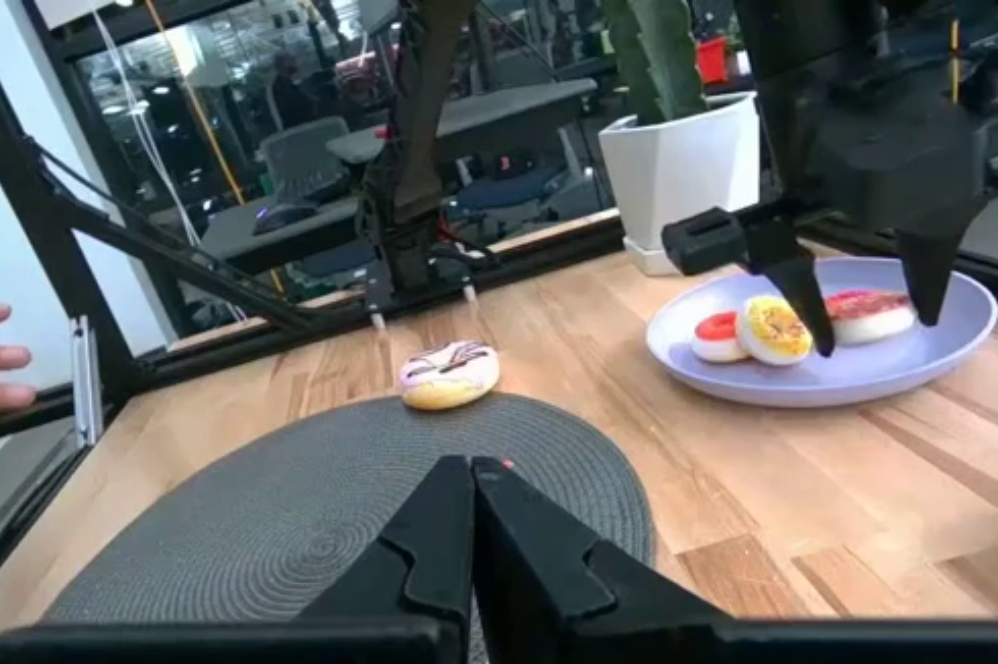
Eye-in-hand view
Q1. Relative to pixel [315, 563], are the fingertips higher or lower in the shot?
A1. The fingertips are higher in the shot.

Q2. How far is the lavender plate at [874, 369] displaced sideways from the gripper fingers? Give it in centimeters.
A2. Best guess: 26 centimeters right.

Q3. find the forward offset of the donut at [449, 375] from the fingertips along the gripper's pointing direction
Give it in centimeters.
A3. 37 centimeters from the fingertips.

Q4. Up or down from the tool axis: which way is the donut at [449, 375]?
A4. The gripper should go down.

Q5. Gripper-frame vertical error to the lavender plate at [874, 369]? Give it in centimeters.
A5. Shift 8 centimeters down.

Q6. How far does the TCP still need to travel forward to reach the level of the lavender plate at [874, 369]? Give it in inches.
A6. Roughly 11 inches.

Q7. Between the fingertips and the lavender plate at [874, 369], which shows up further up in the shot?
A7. The lavender plate at [874, 369] is further up in the shot.

